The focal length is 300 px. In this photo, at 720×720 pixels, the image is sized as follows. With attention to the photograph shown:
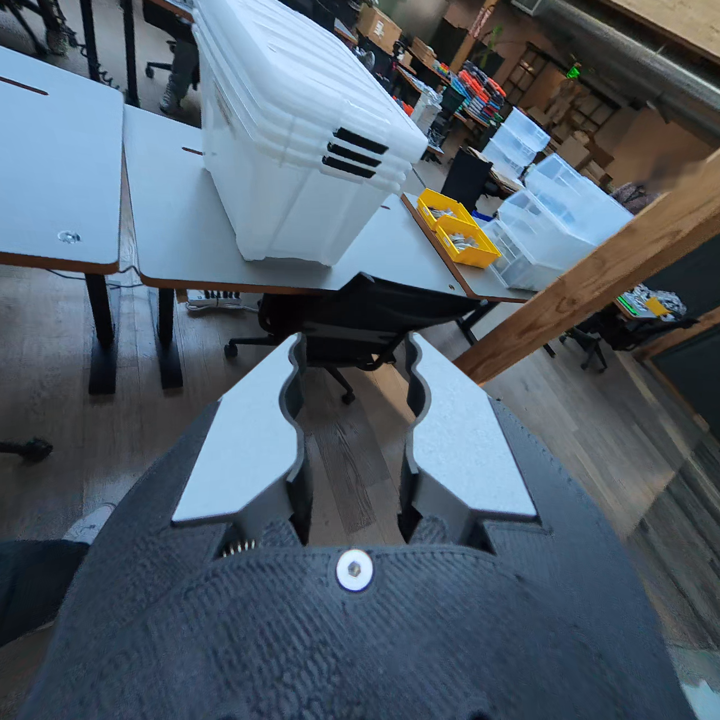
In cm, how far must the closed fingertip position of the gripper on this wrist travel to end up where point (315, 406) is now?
139.9

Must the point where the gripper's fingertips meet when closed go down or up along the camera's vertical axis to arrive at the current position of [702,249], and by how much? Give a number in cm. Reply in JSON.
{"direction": "up", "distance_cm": 168.6}

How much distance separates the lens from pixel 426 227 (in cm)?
152.3

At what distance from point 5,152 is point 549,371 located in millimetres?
3598

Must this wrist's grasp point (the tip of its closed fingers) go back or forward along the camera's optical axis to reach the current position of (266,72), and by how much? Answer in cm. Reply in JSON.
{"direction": "forward", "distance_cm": 33.9}

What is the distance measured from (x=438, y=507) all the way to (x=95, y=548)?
0.068 m

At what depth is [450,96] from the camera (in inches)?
178.10

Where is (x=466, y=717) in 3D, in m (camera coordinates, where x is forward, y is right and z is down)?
(0.037, 0.013, 0.044)

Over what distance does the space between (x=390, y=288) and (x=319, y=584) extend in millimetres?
710

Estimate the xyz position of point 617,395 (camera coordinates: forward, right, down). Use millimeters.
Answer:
(3534, 3011, 419)

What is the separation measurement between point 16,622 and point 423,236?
5.571 ft

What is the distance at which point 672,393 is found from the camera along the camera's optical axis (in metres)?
4.671

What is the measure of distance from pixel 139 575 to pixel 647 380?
6.102m

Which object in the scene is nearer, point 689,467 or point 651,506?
point 651,506

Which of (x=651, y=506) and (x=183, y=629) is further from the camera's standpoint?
(x=651, y=506)

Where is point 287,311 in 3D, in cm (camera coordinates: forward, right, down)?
(103.2, -24.8, -16.5)

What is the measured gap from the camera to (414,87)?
4.475 meters

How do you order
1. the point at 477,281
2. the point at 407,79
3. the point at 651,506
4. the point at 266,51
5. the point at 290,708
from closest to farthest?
the point at 290,708, the point at 266,51, the point at 477,281, the point at 651,506, the point at 407,79

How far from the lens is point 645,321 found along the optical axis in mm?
3302

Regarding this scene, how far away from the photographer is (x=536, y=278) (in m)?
1.597

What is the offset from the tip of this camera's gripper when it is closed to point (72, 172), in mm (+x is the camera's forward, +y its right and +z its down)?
(537, -656, -416)

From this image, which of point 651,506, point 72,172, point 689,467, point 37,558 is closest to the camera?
point 37,558

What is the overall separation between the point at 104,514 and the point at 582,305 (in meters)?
1.843

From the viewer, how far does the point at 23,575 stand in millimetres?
505

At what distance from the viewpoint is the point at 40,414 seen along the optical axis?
1.003m

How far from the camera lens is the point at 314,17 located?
10.098ft

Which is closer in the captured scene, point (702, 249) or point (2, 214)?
point (2, 214)
